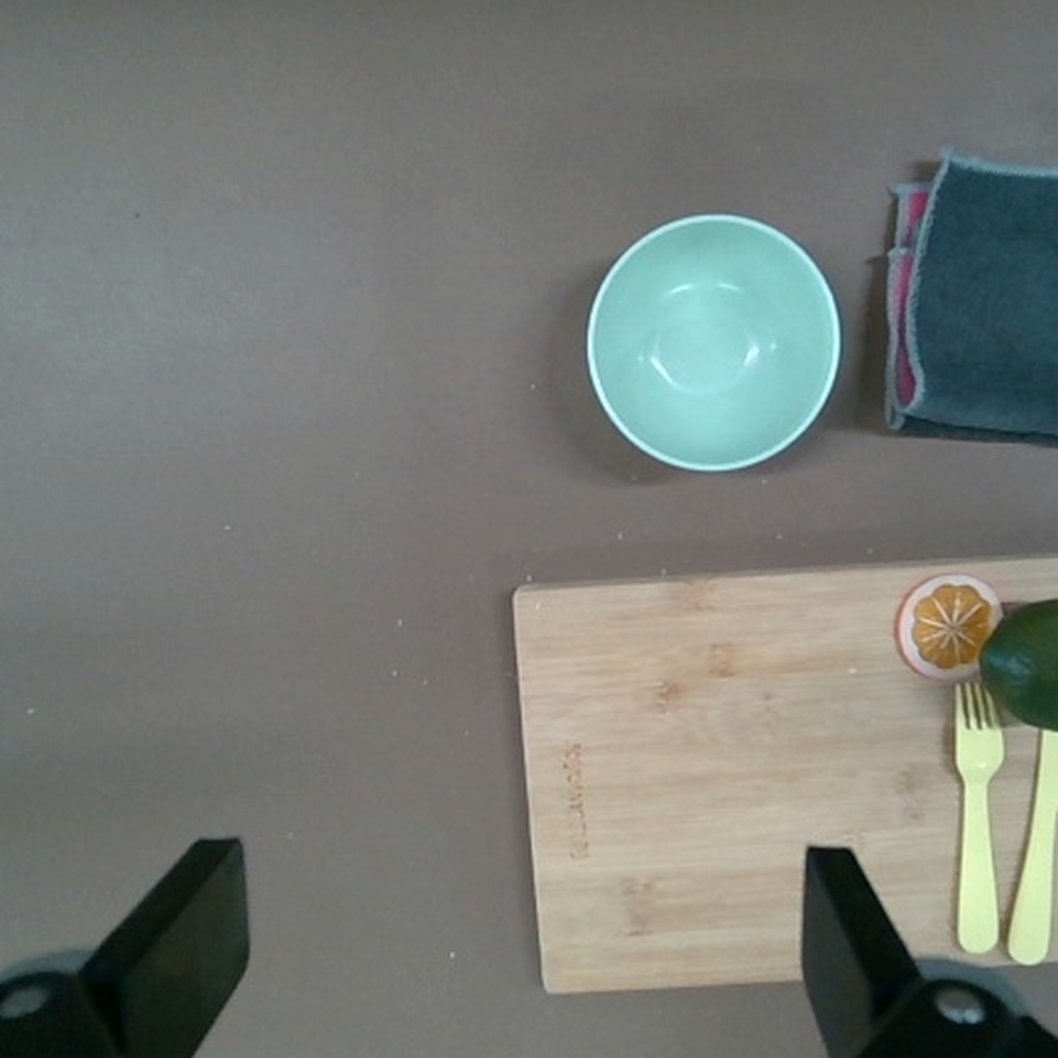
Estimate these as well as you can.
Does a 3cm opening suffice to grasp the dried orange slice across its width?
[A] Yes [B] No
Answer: B
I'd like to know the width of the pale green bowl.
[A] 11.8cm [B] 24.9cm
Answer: A
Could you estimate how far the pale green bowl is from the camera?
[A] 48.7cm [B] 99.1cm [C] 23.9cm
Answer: A
